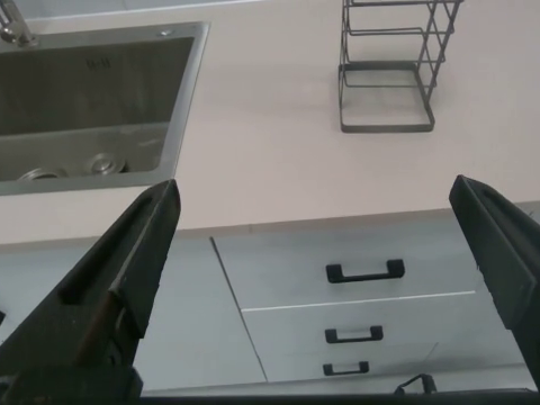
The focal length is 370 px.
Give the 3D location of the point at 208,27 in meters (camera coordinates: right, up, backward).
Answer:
(-0.109, 0.315, -0.667)

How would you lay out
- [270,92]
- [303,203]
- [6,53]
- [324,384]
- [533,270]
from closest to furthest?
1. [533,270]
2. [303,203]
3. [270,92]
4. [6,53]
5. [324,384]

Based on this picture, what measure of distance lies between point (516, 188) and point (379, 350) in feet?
1.558

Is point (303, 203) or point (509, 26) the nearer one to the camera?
point (303, 203)

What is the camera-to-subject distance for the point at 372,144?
0.416 meters

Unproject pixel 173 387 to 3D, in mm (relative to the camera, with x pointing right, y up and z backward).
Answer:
(-222, -429, -852)

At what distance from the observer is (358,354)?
2.411ft

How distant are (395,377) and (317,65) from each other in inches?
30.43

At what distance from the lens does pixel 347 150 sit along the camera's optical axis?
0.413m

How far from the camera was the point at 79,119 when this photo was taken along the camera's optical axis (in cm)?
74.6

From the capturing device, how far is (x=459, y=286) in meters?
0.514

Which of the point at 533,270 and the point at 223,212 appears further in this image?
the point at 223,212

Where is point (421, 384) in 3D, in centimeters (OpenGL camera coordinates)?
(37.7, -45.3, -88.2)

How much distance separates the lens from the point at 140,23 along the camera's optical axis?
713 mm

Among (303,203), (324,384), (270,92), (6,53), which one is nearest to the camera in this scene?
(303,203)

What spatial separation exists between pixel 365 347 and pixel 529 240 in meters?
0.676

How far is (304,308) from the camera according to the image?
539mm

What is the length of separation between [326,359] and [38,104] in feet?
2.492

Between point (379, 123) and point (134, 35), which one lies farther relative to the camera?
point (134, 35)

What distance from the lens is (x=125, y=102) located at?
72.3 cm

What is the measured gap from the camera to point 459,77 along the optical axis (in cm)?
50.3

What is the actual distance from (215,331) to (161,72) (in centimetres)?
46.7

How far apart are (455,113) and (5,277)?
569 millimetres
